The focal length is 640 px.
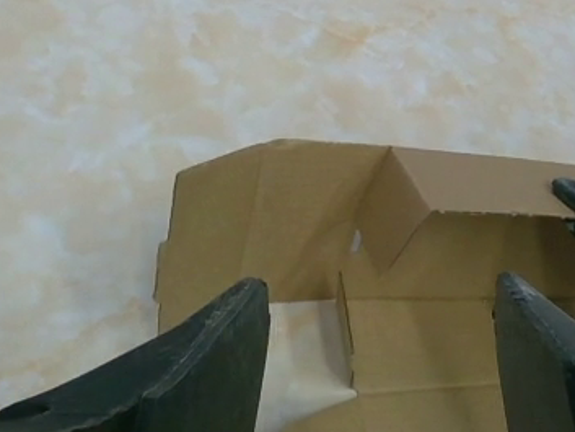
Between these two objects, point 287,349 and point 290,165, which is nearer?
point 290,165

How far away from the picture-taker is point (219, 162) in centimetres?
24.5

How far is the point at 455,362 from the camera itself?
327 mm

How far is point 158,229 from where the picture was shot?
32.2cm

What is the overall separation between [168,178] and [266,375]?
115mm

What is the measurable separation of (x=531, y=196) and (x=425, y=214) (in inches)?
2.33

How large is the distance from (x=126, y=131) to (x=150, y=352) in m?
0.264

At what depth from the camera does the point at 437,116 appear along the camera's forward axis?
0.426m

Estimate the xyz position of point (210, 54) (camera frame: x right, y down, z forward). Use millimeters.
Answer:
(-46, -98, 397)

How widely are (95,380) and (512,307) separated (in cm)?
7.8

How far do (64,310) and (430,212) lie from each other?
163mm

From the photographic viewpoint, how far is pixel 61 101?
1.139ft

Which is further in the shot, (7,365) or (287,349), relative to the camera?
(287,349)

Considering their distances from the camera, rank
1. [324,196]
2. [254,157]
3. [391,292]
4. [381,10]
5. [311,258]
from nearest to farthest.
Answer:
1. [254,157]
2. [324,196]
3. [311,258]
4. [391,292]
5. [381,10]

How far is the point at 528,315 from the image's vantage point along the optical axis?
111 mm

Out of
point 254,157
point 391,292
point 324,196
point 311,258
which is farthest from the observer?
point 391,292

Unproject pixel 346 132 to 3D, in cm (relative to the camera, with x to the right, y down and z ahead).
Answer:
(3.7, -5.2, 39.4)

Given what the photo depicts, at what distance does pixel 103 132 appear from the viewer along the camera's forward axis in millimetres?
344

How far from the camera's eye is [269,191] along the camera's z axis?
26.8 cm

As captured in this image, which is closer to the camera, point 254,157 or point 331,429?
point 254,157

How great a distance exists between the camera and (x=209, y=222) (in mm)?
253

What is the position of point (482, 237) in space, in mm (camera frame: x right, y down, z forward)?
(101, 11, 321)

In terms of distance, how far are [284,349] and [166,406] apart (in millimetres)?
226
